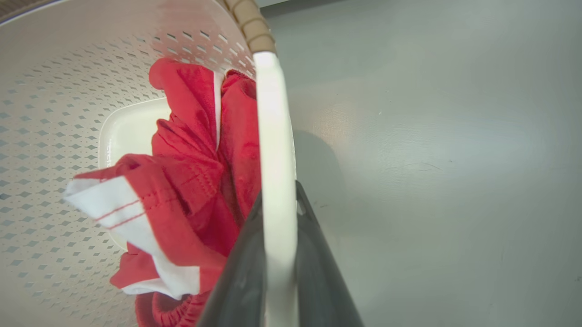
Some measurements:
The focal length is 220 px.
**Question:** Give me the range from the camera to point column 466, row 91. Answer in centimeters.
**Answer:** approximately 19.1 cm

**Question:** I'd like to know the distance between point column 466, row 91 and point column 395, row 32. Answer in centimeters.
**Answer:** approximately 8.3 cm

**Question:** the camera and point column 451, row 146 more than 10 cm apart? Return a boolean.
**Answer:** true

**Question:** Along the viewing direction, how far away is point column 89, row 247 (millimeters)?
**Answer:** approximately 246 mm

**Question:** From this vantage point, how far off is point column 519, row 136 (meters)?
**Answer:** approximately 0.184 m

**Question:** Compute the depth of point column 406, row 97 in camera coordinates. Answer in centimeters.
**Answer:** approximately 20.4 cm

